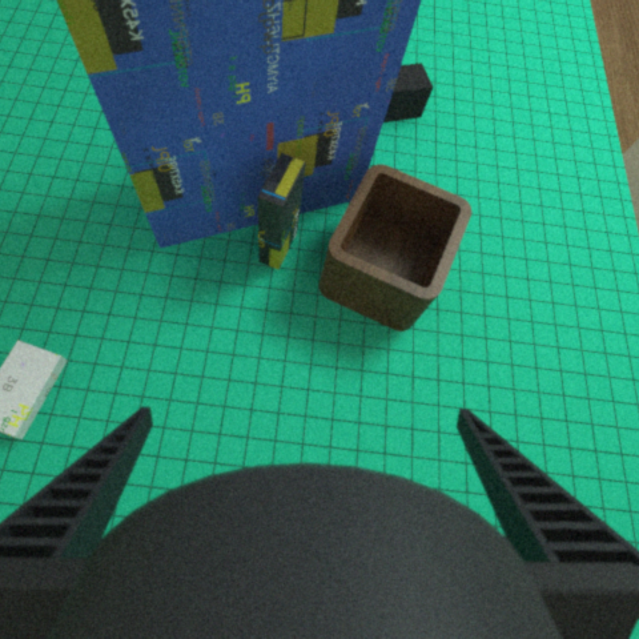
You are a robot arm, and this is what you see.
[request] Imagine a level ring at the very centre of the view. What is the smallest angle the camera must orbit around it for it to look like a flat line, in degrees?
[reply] 67 degrees
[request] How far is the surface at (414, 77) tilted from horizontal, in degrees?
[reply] 0 degrees
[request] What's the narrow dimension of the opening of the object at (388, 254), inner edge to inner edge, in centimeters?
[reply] 6.1 centimetres
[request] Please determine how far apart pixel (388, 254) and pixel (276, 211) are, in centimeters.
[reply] 10.9 centimetres
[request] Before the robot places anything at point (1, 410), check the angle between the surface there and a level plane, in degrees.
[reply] 0 degrees
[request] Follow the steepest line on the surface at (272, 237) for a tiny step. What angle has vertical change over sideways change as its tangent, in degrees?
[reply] 90 degrees
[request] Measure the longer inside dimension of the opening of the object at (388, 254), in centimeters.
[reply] 6.9 centimetres
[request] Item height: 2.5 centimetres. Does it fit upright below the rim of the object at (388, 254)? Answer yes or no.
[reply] yes
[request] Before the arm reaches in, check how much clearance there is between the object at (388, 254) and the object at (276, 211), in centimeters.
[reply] 3.2 centimetres
